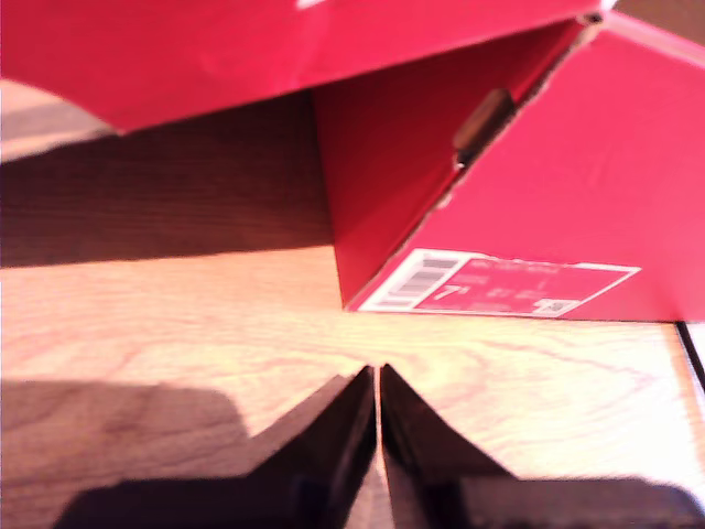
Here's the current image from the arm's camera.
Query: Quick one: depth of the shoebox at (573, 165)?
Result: 11.4cm
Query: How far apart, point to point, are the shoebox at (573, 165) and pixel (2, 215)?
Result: 15.5cm
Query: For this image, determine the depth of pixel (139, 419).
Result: 13.3cm
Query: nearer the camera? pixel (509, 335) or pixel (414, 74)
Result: Pixel (414, 74)
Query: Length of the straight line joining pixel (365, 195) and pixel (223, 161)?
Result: 6.3cm
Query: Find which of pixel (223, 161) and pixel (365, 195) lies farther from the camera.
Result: Pixel (223, 161)
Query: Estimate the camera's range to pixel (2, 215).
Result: 14.4cm
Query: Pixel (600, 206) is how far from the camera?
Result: 13.3cm
